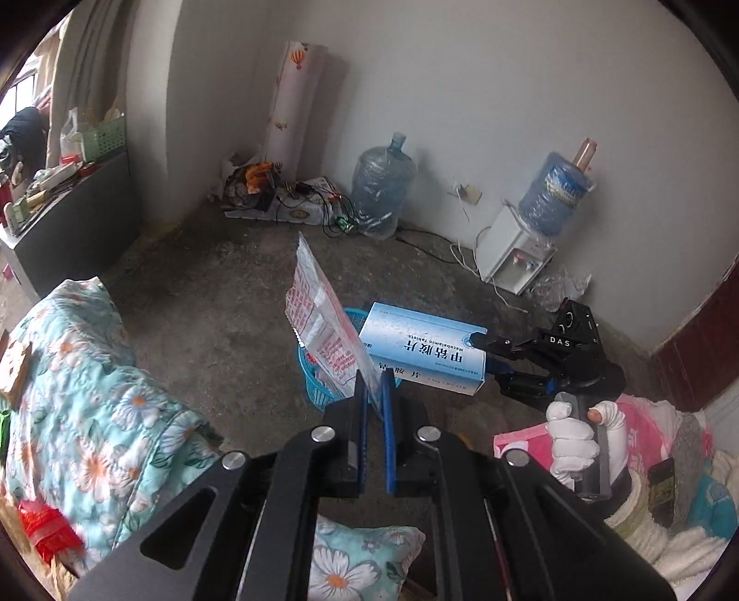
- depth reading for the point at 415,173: 116.0 cm
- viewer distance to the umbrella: Not found
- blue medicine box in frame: Yes
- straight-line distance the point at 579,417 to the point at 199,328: 93.8 cm
